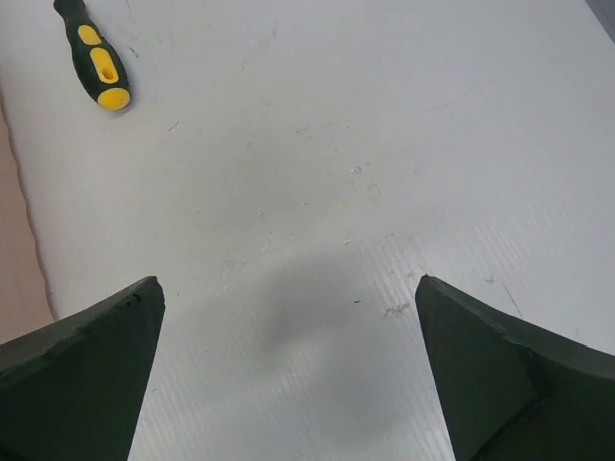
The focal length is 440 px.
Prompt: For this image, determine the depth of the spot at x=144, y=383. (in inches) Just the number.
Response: 5.2

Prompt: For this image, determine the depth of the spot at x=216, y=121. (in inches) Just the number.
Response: 11.8

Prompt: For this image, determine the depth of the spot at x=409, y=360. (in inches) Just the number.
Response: 10.2

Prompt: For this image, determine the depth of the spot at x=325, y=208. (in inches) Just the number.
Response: 11.1

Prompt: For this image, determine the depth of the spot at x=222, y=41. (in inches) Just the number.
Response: 12.2

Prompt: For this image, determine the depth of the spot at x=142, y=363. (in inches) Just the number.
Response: 5.1

